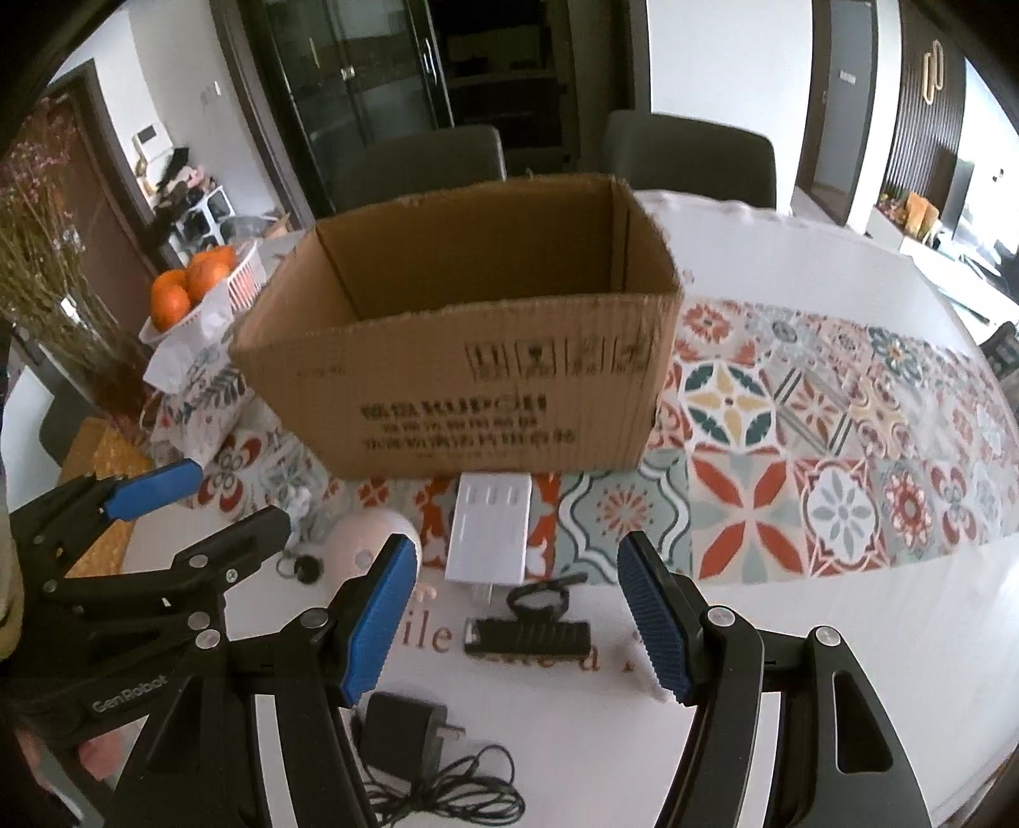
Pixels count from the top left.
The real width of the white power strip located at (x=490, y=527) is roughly 1.9 in.
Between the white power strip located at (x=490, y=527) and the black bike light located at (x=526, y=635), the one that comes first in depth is the black bike light.
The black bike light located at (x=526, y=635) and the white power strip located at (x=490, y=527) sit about 2.9 in from each other.
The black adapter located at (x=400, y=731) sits 6.6 in from the camera.
